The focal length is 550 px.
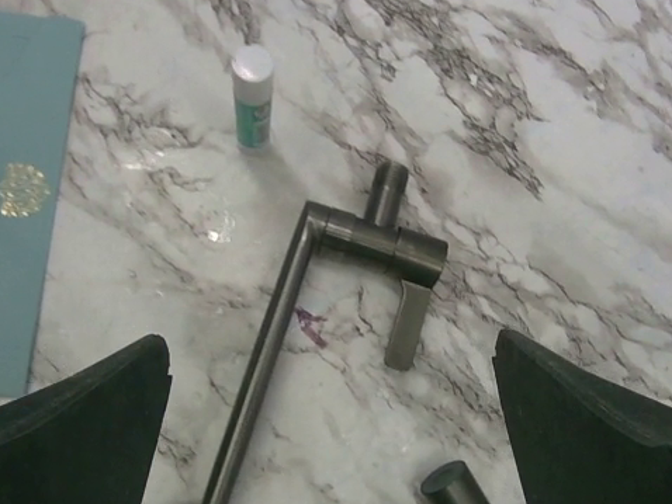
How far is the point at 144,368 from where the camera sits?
0.131 meters

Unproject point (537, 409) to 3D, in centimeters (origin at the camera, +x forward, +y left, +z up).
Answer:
(11.3, -4.3, -3.3)

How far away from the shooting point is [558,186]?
35.9 cm

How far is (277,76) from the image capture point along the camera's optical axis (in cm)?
35.1

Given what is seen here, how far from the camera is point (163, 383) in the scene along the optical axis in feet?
0.476

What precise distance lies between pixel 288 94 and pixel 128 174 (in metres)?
0.108

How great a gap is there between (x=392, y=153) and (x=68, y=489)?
28.5 cm

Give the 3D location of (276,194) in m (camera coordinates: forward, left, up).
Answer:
(0.330, 0.035, 0.034)

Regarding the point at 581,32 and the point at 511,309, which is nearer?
the point at 511,309

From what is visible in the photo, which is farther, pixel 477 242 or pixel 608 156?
pixel 608 156

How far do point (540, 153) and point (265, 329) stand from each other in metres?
0.217

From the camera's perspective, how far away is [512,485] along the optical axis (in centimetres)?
30.4

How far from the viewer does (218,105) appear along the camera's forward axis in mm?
340

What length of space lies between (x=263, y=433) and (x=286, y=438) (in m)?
0.012

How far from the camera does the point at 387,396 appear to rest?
308mm

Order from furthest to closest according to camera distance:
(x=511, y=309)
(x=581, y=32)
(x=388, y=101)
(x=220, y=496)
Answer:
(x=581, y=32), (x=388, y=101), (x=511, y=309), (x=220, y=496)

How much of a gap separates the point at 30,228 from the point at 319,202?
0.158 metres

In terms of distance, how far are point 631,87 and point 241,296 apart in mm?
311

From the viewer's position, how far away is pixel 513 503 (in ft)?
0.989

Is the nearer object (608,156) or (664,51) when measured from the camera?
(608,156)

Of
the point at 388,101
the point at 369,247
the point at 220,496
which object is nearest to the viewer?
the point at 220,496

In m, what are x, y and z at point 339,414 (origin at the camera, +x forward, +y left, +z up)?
(0.302, -0.002, -0.090)

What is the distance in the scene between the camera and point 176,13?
0.352 m
